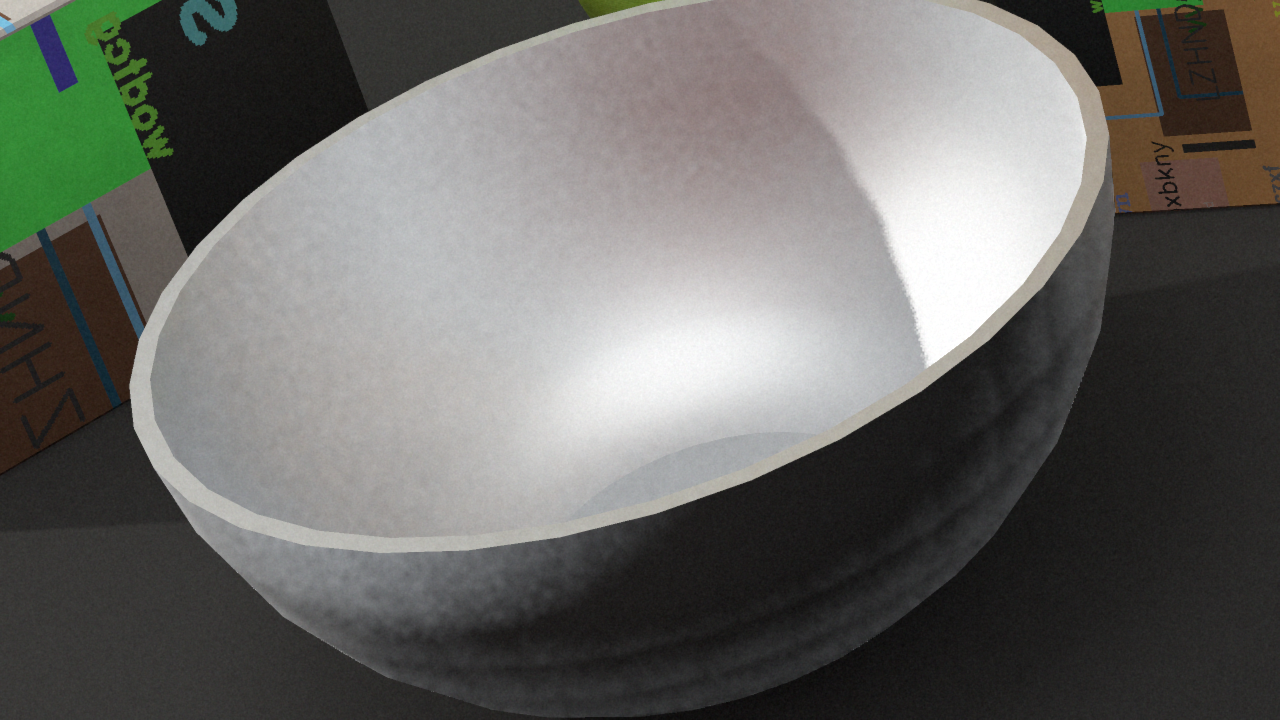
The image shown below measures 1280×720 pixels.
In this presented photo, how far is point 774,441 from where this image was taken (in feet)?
1.79

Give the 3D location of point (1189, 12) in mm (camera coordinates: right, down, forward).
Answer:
(82, -52, 551)

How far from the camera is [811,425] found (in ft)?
1.79

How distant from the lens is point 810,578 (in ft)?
1.50

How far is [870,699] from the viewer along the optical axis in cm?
49.3

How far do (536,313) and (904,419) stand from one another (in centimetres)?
12.5

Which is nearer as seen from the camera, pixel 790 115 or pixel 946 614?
pixel 946 614

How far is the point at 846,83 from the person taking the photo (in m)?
0.55

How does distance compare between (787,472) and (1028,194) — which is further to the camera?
(1028,194)

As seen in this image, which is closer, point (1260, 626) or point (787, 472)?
point (787, 472)

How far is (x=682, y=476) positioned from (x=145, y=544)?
92 millimetres

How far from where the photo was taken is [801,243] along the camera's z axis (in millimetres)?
557

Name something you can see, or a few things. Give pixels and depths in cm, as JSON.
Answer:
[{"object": "bowl", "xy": [644, 347], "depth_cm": 56.1}]

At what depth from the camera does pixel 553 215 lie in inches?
22.19

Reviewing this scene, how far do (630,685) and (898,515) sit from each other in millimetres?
41

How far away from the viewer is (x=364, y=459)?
1.778 ft

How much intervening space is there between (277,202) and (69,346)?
8.1 cm

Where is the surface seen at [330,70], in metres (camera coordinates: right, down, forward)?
(-0.052, -0.049, 0.620)
